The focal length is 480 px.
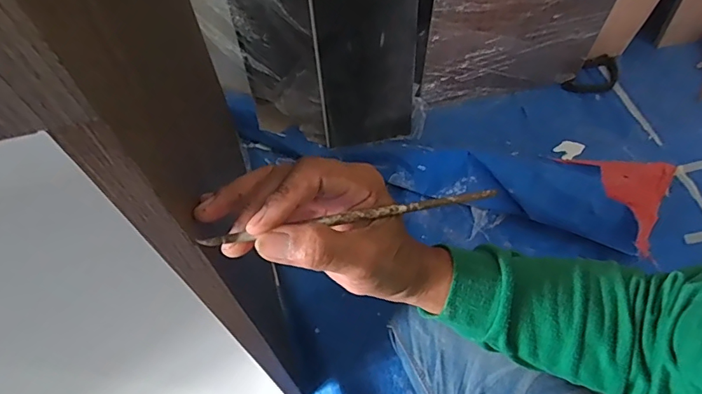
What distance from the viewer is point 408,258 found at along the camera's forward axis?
0.324 metres

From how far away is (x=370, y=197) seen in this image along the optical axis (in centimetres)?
29.9

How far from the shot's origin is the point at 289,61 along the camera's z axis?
3.016 ft

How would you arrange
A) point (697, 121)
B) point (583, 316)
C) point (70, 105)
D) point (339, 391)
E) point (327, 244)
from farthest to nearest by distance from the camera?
1. point (697, 121)
2. point (339, 391)
3. point (583, 316)
4. point (327, 244)
5. point (70, 105)

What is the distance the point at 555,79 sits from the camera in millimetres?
1090

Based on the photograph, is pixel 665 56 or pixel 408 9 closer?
pixel 408 9

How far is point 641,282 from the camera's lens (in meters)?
0.365

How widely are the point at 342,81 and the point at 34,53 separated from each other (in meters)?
0.780

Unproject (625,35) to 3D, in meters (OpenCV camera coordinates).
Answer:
(0.632, -0.373, 1.081)

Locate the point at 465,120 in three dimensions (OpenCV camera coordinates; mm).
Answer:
(248, -165, 1025)

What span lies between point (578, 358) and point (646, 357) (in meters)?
0.049

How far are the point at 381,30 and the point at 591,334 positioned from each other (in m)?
0.622

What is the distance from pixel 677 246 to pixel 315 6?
0.797 metres

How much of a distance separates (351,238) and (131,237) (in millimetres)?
681

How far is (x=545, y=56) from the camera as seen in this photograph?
1.017 metres

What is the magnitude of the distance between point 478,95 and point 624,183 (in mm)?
354

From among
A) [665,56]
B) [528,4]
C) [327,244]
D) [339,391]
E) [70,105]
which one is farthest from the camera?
[665,56]

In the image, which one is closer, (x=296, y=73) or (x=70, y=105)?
(x=70, y=105)

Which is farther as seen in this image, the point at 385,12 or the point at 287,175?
the point at 385,12

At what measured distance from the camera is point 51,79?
15.9 cm

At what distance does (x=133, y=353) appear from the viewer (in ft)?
2.729

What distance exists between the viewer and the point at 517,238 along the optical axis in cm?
90.9

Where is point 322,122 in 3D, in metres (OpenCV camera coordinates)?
(-0.058, -0.153, 0.992)
